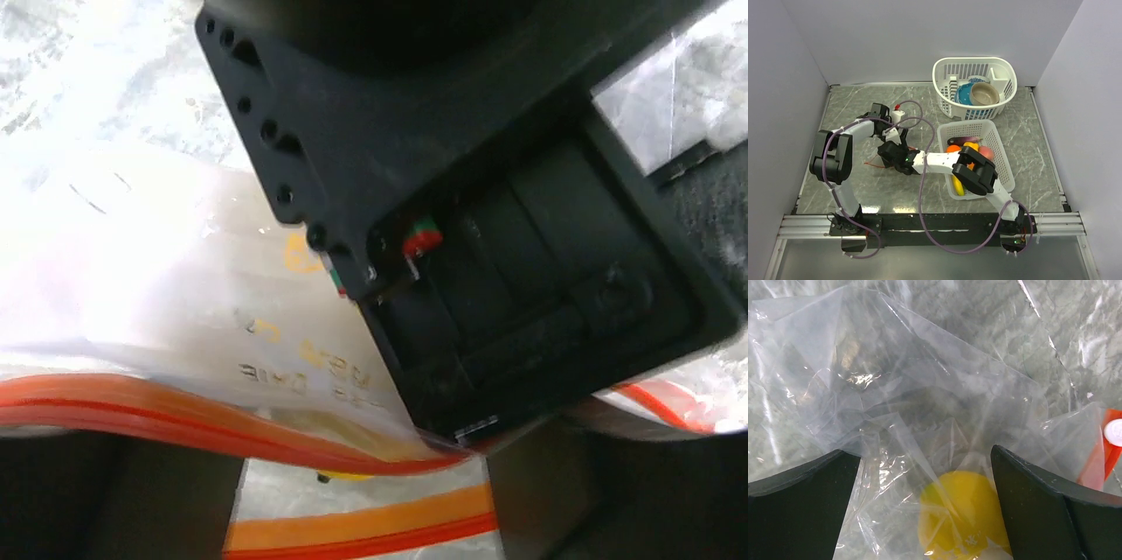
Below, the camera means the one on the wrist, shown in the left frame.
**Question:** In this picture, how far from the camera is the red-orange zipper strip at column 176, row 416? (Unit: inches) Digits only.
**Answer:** 3.2

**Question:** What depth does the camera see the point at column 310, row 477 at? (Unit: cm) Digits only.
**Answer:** 17.3

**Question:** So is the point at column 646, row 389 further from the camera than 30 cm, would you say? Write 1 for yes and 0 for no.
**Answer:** 0

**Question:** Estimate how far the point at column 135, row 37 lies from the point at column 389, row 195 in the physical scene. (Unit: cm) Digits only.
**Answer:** 17.8

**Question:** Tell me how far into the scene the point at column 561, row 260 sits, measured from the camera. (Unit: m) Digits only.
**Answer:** 0.065

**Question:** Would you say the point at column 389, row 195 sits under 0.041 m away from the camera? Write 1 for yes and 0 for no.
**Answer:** 0

